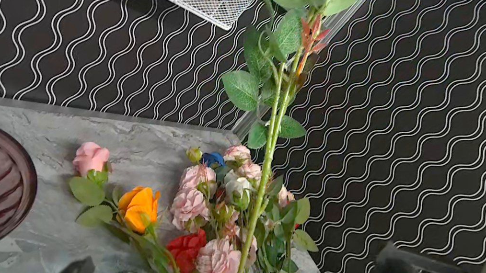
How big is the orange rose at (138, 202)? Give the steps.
Physical size ≈ 6.0 cm
Edge pixels: (128, 192), (155, 220)
Size in the image = √((155 − 128)² + (220 − 192)²) = 39 px
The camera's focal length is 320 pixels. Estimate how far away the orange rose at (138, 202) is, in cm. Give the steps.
Depth = focal length × physical size ÷ size in the image = 320 × 6.0 ÷ 39 = 49.2 cm
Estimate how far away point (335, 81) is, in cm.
91.3
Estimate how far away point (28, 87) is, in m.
0.561
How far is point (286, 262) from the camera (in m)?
0.643
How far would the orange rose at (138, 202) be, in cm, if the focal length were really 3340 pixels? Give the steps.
Depth = focal length × physical size ÷ size in the image = 3340 × 6.0 ÷ 39 = 513.8 cm
